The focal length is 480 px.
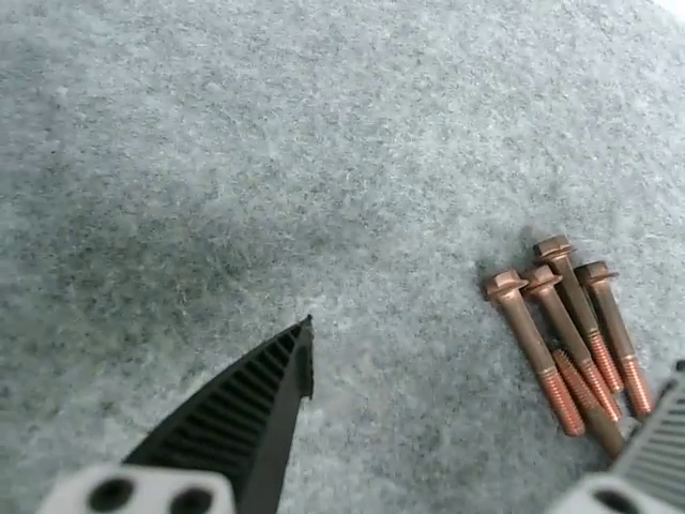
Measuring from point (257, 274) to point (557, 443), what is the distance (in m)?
0.15

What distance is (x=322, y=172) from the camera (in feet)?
0.73

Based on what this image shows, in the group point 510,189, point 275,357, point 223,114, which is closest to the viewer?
point 275,357

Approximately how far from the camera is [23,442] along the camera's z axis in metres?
0.16

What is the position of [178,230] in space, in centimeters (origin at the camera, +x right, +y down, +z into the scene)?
(-6.6, -1.0, 19.6)

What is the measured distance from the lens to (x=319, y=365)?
7.56 inches

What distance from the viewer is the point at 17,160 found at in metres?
0.19

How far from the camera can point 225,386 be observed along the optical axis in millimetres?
100

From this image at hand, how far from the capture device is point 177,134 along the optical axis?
21.1 cm

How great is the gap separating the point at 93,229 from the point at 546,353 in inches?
7.69

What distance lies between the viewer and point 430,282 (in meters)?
0.22

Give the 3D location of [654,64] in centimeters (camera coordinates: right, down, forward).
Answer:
(21.3, -13.1, 32.9)

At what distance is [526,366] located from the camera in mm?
217

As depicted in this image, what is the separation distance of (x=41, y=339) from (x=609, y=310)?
23.9 centimetres

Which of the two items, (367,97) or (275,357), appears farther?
(367,97)

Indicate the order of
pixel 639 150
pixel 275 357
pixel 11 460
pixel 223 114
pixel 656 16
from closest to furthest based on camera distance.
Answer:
1. pixel 275 357
2. pixel 11 460
3. pixel 223 114
4. pixel 639 150
5. pixel 656 16

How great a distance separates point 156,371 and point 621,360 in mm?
202

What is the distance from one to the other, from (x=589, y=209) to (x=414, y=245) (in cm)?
10.9

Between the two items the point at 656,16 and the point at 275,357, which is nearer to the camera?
the point at 275,357

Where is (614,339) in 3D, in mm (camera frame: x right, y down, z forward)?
(127, 39, 227)

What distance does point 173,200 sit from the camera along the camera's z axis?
200mm

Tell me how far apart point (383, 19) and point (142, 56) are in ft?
0.43
